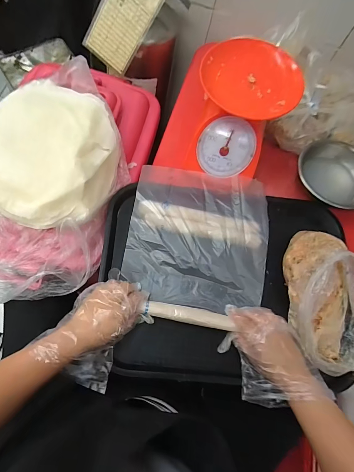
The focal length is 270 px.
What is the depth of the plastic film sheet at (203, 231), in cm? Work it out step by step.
Edges: (194, 172), (194, 307)
Physical size ~ 24.8 cm
Size in the image = 307 - 172 = 135 px
Depth = focal length * physical size / size in the image = 270 * 24.8 / 135 = 49.6 cm
